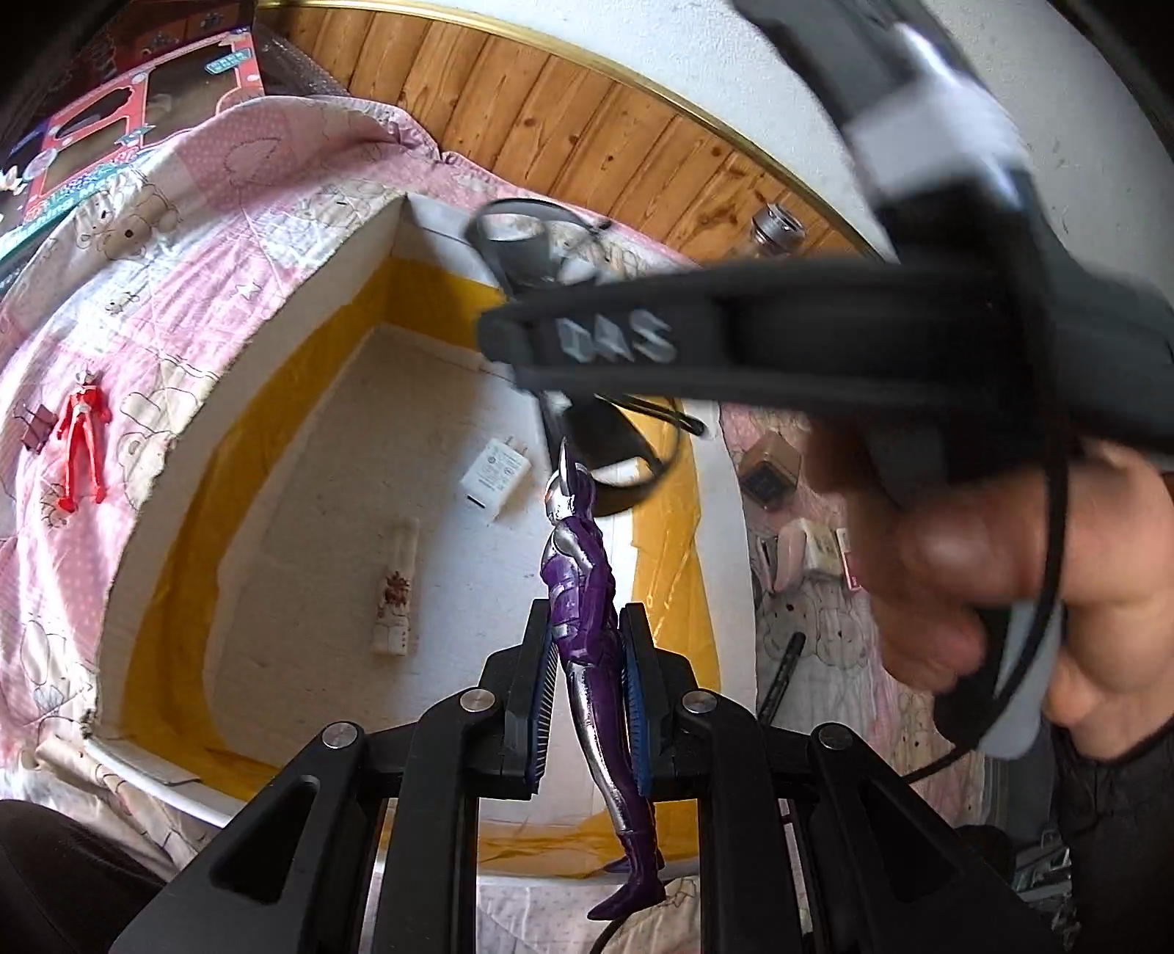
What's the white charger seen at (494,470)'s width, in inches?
1.3 inches
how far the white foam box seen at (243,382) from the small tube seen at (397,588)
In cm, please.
13.6 centimeters
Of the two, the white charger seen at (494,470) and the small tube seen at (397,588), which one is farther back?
the white charger
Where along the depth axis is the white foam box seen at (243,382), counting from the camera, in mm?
131 millimeters
